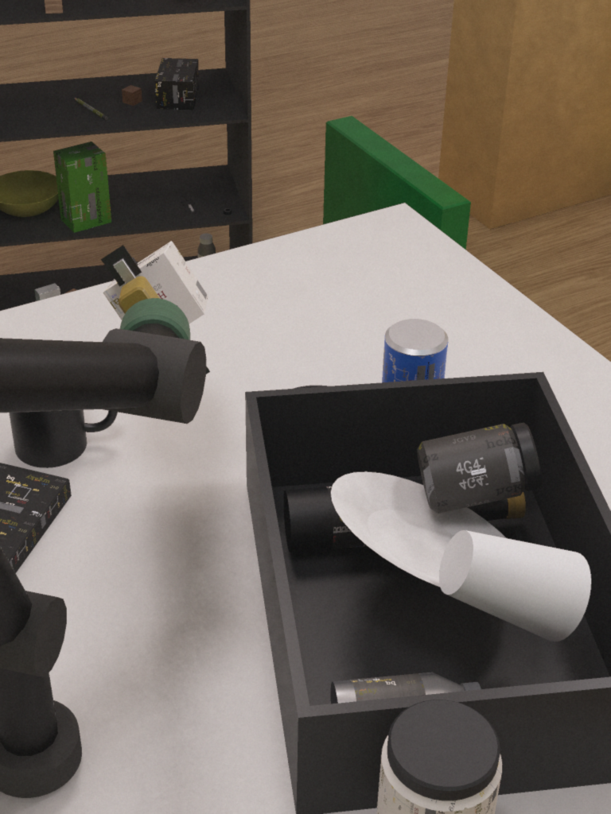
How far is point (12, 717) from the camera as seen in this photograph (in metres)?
0.971

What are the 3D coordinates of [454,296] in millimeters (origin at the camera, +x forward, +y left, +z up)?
(1609, -188, 139)

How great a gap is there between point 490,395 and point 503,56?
1.940 metres

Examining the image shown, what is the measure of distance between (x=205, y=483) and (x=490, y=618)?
33.1 cm

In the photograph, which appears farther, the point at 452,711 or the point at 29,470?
the point at 29,470

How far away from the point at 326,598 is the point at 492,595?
222 mm

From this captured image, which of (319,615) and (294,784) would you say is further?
(319,615)

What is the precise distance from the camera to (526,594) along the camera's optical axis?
1006 mm

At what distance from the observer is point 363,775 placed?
979mm

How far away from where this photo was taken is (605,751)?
1.003 m

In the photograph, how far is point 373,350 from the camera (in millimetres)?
1512

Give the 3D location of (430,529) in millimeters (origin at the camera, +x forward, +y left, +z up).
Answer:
(1169, -115, -113)

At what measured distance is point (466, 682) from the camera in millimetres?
1107

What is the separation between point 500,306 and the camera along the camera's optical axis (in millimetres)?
1593

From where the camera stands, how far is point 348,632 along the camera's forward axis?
115.1cm

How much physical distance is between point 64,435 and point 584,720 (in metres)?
0.610

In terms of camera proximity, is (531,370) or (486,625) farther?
(531,370)
